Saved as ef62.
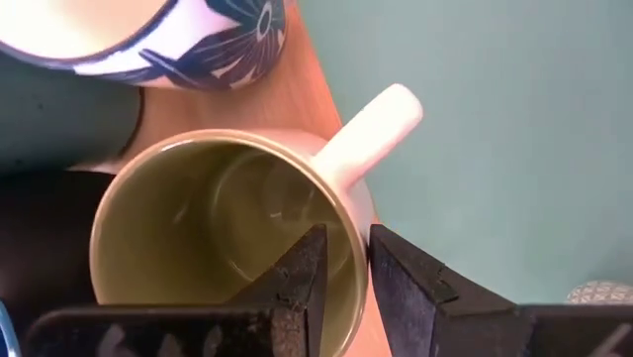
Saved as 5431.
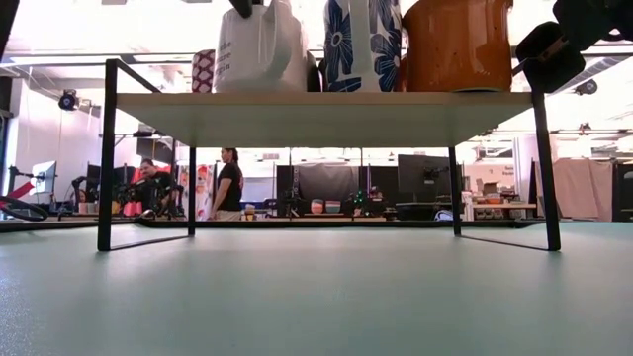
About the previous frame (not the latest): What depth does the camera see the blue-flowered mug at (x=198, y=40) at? 92 mm
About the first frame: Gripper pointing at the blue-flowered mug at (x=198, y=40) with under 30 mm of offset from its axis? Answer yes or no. no
